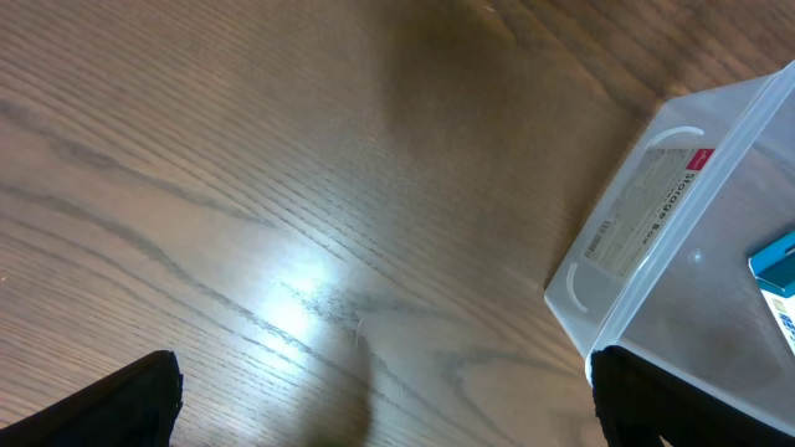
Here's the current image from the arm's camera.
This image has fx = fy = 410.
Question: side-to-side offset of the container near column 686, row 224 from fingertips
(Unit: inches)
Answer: 5.2in to the right.

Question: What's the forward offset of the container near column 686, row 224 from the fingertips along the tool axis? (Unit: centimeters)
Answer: Roughly 9.5cm ahead of the tips.

